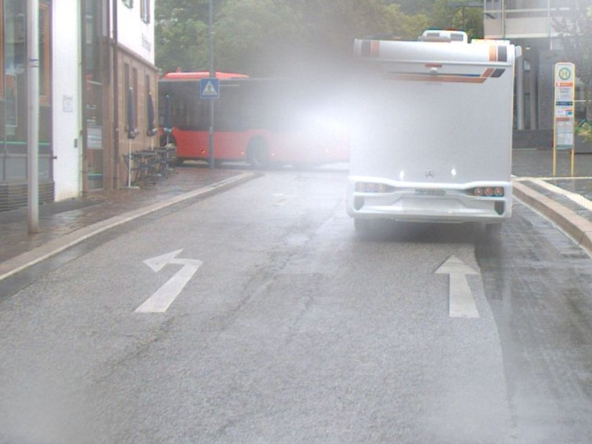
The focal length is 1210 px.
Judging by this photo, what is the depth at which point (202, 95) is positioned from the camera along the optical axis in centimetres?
3790

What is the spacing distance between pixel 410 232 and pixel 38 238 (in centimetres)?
506

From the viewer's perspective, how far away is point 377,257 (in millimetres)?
14306

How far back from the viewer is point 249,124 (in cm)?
3838

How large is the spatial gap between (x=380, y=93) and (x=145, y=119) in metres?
18.4

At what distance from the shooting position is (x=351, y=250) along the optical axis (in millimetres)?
15219

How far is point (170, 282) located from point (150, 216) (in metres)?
8.50

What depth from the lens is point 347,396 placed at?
7.05 metres

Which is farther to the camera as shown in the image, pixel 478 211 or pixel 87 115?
pixel 87 115

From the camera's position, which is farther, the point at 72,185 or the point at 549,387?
the point at 72,185

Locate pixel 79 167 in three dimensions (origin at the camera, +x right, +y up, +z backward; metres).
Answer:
(-4.19, 1.05, -24.52)

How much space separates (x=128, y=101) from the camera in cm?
3106

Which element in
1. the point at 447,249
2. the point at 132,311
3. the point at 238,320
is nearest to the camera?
the point at 238,320

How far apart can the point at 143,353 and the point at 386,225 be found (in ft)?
25.8

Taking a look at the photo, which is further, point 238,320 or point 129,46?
point 129,46

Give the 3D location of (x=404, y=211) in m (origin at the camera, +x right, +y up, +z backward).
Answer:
(1.44, 0.13, -16.02)

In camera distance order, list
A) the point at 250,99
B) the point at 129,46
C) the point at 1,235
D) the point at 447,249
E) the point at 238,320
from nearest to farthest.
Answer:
the point at 238,320 < the point at 447,249 < the point at 1,235 < the point at 129,46 < the point at 250,99

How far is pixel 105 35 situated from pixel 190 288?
17.3m

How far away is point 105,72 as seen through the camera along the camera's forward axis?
92.1ft

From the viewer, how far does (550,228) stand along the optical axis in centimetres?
1870

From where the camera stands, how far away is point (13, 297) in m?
11.2

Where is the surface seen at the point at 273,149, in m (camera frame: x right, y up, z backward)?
(-0.71, 2.24, -39.47)

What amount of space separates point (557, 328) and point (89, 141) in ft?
53.9
